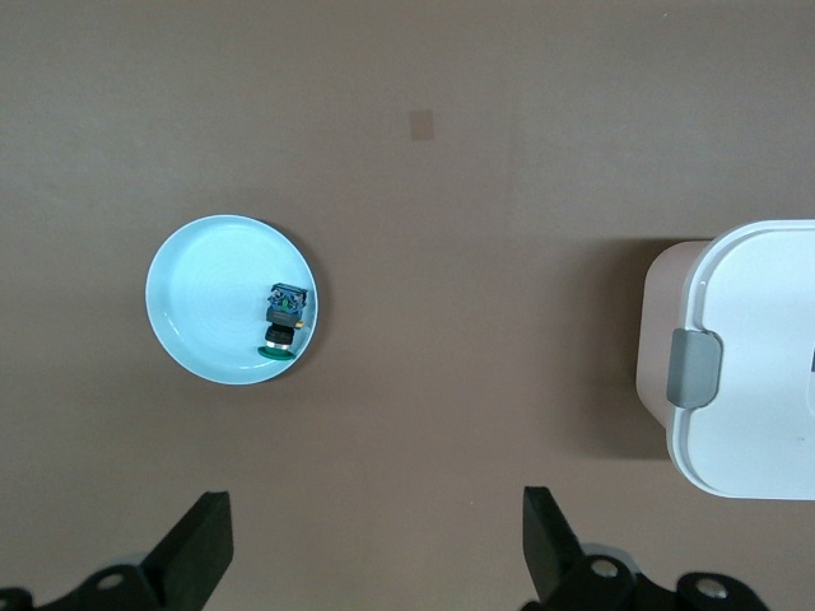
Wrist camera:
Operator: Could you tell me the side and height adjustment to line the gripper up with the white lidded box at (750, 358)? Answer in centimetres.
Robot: 27.9 cm right, 0.5 cm up
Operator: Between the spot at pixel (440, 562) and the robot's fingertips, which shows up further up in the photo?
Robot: the robot's fingertips
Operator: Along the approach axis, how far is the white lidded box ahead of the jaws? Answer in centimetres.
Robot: 22.6 cm
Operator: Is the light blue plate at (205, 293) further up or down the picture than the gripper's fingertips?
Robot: up
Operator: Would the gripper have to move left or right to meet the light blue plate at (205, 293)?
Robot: left
